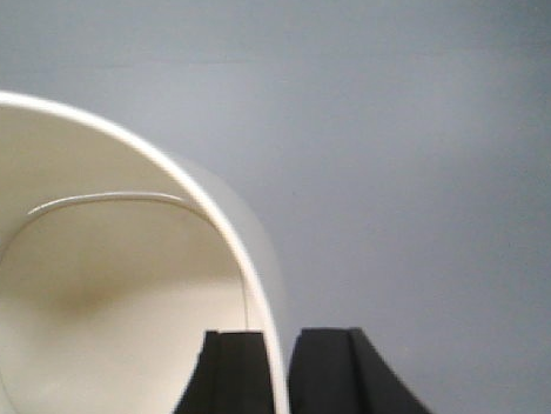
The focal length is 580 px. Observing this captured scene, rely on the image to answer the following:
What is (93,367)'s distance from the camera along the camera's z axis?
0.600ft

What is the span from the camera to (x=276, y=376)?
9.3cm

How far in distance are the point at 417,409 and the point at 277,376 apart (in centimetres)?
2.2

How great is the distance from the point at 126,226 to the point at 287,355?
90mm

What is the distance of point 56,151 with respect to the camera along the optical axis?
5.39 inches

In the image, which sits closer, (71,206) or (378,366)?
(378,366)

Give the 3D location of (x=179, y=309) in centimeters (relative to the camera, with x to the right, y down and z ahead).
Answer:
(-3.0, 3.2, 18.0)

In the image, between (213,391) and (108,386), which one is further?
(108,386)

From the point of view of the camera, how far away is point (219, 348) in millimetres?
102

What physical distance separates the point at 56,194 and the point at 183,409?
96mm

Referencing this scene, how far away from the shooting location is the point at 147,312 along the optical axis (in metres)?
0.182

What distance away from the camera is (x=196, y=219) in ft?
0.569

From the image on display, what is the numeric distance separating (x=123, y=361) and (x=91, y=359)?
10 millimetres

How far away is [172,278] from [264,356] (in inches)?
3.49

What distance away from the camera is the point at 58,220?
175 millimetres

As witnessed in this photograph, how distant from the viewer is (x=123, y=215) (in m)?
0.173

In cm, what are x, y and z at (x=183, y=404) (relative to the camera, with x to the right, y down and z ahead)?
(-1.4, 3.0, 8.9)

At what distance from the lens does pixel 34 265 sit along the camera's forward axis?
0.180 meters

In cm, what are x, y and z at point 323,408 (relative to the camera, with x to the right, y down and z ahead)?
(0.7, 3.0, 8.8)

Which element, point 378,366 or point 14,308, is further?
point 14,308

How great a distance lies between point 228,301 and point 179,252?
0.021 m
